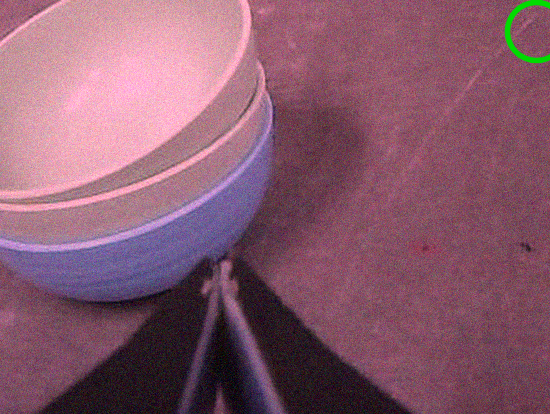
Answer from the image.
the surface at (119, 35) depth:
34.5 centimetres
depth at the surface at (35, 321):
31.8 centimetres
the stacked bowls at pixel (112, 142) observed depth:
35.5 centimetres
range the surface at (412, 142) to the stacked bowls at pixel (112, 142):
14.3 centimetres
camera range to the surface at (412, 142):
36.1 centimetres
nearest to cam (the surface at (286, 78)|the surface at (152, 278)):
the surface at (152, 278)
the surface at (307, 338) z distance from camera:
10.3 centimetres
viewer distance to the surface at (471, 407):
25.0 centimetres
